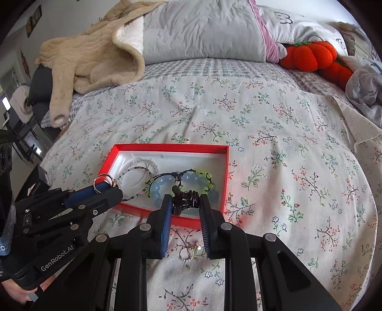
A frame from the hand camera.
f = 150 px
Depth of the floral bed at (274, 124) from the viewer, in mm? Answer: roughly 278 mm
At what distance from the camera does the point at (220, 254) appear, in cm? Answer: roughly 6.5 cm
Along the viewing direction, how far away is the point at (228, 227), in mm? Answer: roughly 76 mm
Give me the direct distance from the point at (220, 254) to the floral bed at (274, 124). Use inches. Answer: roughly 12.1 in
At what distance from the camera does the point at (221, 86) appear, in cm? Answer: roughly 34.8 cm
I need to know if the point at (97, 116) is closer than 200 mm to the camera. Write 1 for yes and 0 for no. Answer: 0
